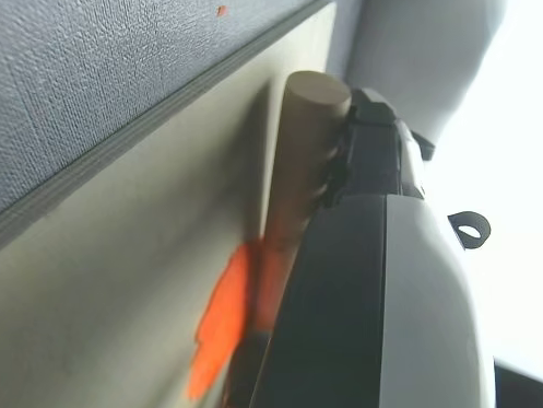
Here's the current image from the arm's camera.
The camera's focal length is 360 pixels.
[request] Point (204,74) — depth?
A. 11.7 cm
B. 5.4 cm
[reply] A
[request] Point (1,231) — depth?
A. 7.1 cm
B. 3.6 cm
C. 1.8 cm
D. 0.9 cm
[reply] A
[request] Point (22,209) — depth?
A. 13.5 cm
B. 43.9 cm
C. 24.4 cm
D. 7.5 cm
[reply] D
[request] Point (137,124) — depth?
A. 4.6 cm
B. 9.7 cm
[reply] B
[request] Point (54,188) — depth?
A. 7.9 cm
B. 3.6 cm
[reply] A
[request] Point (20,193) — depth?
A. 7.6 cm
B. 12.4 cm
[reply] A
